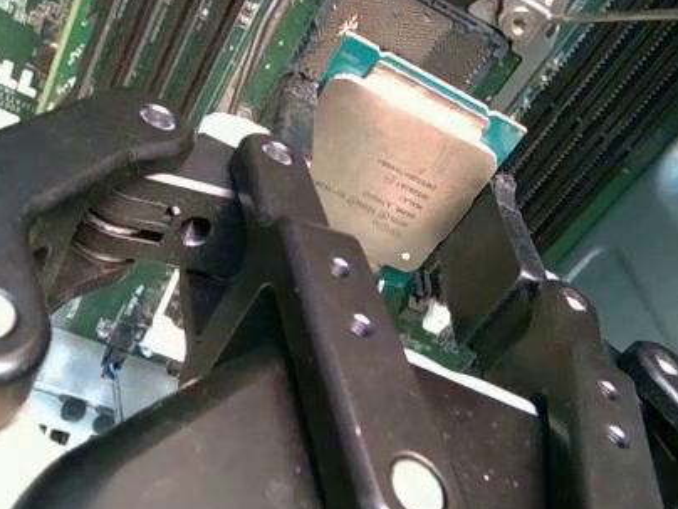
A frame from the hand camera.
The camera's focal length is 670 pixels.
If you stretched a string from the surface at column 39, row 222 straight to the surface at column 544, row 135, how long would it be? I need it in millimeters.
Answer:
Around 163 millimeters.
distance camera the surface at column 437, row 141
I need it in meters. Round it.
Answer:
0.14 meters from the camera.
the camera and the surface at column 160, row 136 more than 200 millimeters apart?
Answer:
no
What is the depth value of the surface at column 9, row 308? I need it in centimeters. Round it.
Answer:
Approximately 6 centimeters.
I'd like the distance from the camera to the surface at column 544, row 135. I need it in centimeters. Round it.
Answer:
Close to 20 centimeters.
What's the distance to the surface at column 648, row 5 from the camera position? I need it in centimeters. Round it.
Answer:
Estimated at 18 centimeters.
